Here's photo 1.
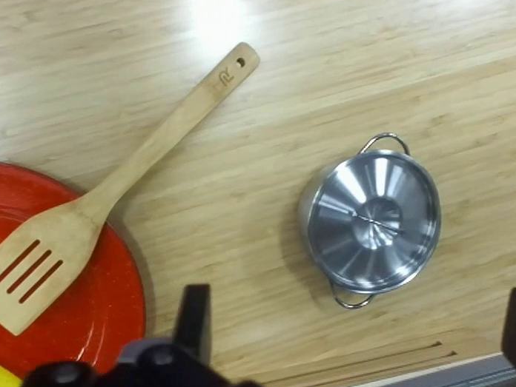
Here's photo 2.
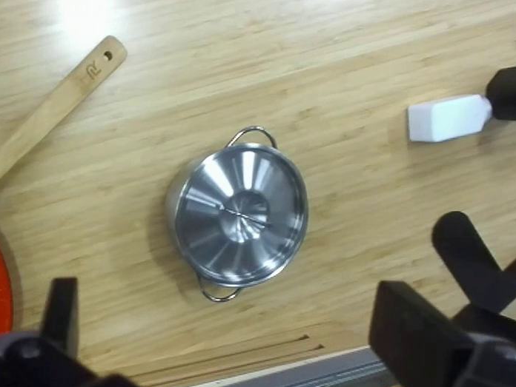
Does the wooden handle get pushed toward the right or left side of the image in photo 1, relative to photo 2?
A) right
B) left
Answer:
A) right
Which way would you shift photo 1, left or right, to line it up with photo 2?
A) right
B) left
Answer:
B) left
